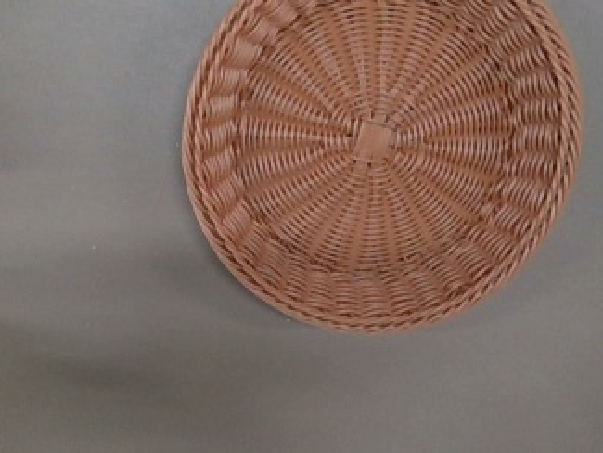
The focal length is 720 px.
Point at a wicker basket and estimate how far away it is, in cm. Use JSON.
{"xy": [383, 125], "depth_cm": 56.7}
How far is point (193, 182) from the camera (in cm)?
54.7
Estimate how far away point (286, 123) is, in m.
0.570
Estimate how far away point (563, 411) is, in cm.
64.9
